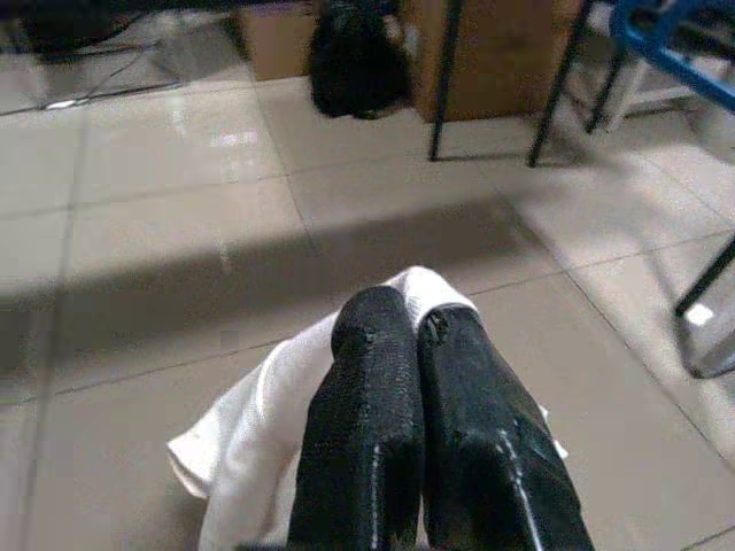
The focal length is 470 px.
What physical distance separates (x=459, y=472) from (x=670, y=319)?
1.116m

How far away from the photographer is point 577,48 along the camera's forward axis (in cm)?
102.1

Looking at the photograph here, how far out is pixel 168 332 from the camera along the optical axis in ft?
2.994

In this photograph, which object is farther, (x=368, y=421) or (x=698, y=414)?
(x=698, y=414)

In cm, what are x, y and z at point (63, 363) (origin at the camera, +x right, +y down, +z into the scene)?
(-57.0, 15.0, 86.8)

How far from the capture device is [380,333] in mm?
74

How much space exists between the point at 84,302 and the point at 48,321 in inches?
2.76

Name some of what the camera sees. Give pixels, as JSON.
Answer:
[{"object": "white garment", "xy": [257, 441]}, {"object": "tiled floor", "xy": [149, 229]}]

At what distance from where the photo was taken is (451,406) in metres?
0.062

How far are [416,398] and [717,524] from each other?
94.6cm

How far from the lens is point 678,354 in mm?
932

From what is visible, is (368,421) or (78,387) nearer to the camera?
(368,421)

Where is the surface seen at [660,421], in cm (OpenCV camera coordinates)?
(52.7, 25.3, 84.6)

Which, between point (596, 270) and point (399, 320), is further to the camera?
point (596, 270)

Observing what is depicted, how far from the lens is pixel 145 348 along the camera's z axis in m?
0.890

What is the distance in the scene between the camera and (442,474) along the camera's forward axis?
0.196ft

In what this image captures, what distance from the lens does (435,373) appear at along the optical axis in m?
0.068

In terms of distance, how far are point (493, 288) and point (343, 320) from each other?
98.1 centimetres
